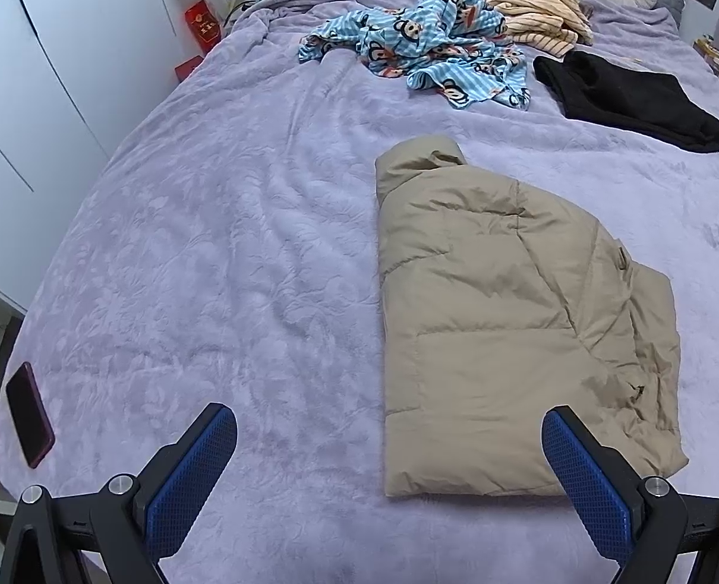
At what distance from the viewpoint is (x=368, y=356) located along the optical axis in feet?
1.234

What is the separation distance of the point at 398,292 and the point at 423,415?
0.108 m

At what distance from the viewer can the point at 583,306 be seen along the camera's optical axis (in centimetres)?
27.0

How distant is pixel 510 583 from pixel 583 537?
0.088m

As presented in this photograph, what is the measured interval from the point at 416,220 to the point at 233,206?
288 mm

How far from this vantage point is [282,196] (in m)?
0.499

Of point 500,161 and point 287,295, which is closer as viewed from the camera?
point 287,295

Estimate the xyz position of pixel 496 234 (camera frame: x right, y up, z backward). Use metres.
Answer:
(0.121, 0.051, -0.307)

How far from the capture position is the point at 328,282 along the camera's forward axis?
0.424m

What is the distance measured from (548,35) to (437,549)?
3.574ft

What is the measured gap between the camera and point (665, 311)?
0.280 m

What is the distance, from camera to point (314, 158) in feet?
1.769

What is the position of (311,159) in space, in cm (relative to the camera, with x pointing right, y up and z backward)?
(-7.6, 20.4, -53.9)

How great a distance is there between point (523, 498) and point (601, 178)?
0.491 m

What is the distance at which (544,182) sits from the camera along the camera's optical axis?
0.480 meters

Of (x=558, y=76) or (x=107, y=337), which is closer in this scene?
(x=107, y=337)

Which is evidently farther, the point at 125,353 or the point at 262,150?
the point at 262,150

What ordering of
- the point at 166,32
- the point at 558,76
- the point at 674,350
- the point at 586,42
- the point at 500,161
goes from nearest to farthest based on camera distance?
1. the point at 674,350
2. the point at 500,161
3. the point at 558,76
4. the point at 586,42
5. the point at 166,32

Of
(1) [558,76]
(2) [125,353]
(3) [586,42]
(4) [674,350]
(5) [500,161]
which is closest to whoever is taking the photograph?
(4) [674,350]

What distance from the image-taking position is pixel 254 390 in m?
0.370

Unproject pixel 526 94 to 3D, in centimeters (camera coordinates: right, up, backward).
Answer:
(30.7, 37.7, -56.8)

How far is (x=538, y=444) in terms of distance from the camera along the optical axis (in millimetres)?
217

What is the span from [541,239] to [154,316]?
1.493ft
